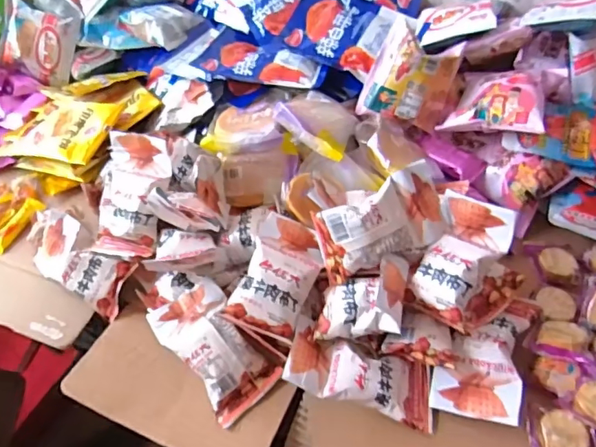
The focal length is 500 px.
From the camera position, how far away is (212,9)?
774 millimetres

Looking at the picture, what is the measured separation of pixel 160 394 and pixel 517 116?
0.480 meters

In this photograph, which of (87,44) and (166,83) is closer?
(166,83)

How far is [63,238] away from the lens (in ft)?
1.946

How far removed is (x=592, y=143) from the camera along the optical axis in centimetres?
57.1

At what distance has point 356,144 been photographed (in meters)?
0.605

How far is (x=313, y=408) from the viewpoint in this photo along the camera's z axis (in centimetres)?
48.6

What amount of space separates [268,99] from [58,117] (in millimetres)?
294

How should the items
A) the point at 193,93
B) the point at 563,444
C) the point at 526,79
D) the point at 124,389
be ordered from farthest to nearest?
the point at 193,93
the point at 526,79
the point at 124,389
the point at 563,444

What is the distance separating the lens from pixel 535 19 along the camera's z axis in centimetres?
58.5

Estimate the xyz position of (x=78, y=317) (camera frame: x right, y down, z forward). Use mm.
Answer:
(-250, 107, 576)

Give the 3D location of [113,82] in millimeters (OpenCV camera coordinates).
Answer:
(-263, -202, 721)

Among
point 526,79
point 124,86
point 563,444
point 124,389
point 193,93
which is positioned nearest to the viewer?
point 563,444

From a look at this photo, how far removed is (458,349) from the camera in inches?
19.13

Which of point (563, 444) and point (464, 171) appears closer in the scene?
point (563, 444)

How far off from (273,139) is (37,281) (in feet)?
1.073

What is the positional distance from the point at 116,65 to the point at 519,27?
60.1 cm

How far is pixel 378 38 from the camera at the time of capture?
0.653 metres

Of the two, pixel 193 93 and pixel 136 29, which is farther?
pixel 136 29

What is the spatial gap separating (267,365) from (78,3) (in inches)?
25.84

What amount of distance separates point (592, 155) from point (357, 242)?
294 millimetres

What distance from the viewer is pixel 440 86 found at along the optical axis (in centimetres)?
60.4

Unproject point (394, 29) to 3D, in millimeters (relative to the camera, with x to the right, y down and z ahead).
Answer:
(114, -230, 595)
